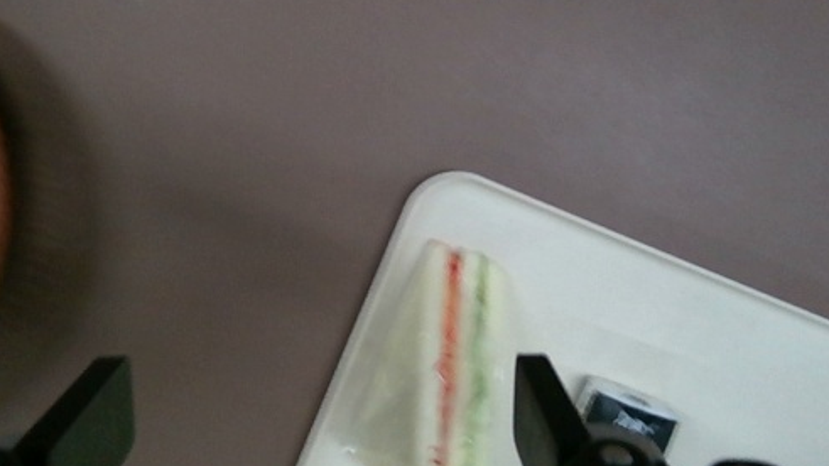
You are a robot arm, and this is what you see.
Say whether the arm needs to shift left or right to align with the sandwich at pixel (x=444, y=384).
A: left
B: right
B
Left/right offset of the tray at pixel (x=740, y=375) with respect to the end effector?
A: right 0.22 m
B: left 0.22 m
A
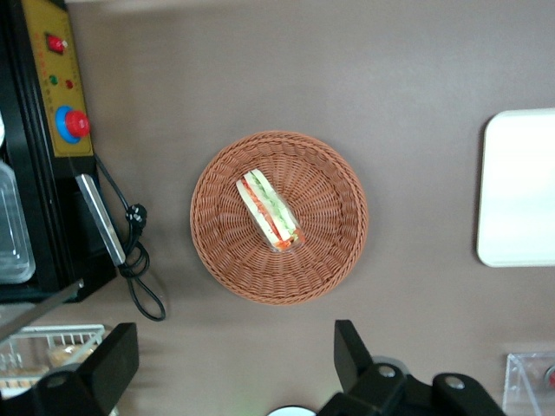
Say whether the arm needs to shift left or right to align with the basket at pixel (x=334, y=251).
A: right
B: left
A
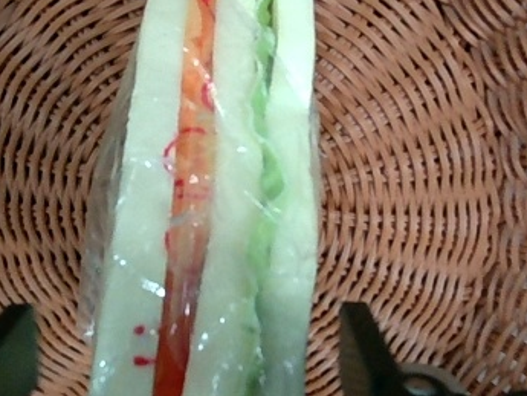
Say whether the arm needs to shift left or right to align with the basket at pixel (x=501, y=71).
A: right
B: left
A
